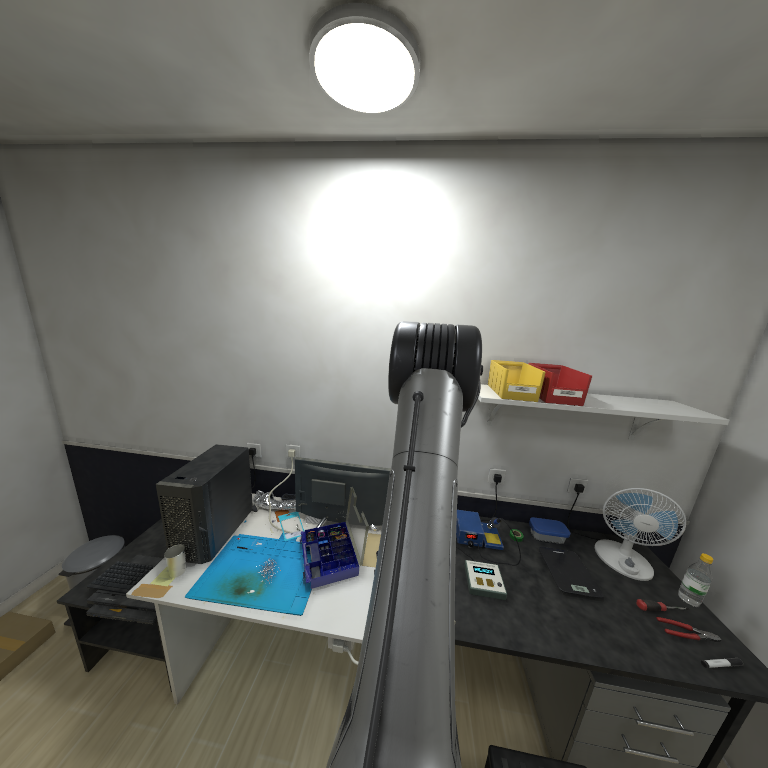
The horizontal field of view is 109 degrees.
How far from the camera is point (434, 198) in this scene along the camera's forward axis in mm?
1163

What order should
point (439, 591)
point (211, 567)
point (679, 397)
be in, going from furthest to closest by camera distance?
point (679, 397) > point (211, 567) > point (439, 591)

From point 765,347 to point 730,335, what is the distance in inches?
4.93

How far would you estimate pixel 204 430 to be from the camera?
1.600 meters

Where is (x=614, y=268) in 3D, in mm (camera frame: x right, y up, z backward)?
(973, 488, -1141)

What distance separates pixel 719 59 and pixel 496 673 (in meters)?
2.506

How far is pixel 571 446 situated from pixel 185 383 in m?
2.098

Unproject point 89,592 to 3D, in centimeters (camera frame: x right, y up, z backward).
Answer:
(-134.8, -95.4, -123.7)

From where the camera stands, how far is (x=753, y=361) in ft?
3.786

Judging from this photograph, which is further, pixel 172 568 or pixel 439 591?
pixel 172 568

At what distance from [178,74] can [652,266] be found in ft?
6.111

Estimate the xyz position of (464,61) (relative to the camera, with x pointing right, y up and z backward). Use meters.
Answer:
(0.228, 0.913, -0.765)

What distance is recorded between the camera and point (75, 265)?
57.10 inches

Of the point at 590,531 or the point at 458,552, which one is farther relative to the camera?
the point at 590,531

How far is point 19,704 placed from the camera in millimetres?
1217

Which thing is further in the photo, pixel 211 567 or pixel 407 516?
pixel 211 567

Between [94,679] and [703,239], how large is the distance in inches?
132.22

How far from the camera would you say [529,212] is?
1.131 metres

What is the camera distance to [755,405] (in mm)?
1134

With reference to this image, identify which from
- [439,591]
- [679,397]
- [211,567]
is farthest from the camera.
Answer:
[679,397]

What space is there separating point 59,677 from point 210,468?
1.359 meters

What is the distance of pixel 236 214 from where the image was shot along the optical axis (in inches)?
50.48

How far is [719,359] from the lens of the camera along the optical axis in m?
1.173
